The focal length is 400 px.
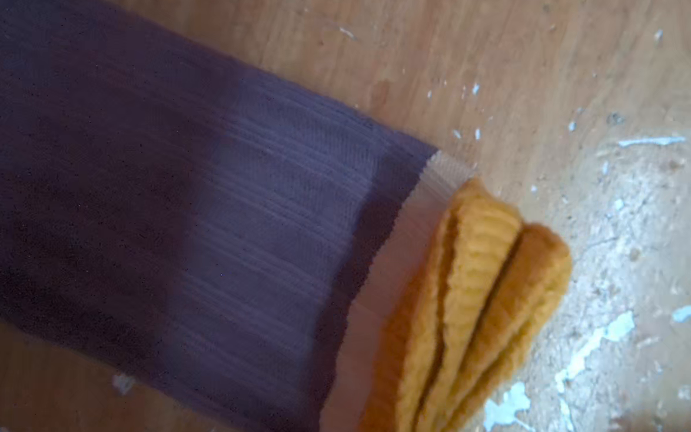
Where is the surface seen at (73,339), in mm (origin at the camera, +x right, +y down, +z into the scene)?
(-79, 34, 134)

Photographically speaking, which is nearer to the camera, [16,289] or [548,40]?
[548,40]

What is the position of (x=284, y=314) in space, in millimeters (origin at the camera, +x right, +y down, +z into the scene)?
(-17, 27, 123)

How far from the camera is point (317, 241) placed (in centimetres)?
12.0

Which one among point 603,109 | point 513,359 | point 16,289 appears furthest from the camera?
point 16,289

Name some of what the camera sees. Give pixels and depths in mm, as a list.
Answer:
- yellow cuff (479,309): 76 mm

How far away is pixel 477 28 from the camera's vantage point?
0.113 meters

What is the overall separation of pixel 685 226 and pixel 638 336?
35 mm

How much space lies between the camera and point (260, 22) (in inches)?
4.88

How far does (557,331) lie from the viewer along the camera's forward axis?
0.112 meters

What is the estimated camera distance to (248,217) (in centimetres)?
12.3

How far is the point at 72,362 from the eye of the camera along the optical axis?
0.450ft

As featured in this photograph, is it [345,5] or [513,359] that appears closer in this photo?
[513,359]

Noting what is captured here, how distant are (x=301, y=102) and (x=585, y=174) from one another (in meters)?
0.087

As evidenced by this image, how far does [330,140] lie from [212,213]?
40 millimetres

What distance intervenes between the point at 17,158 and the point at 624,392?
0.631ft

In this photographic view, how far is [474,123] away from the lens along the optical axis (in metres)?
0.114

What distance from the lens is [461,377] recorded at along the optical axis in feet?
0.240
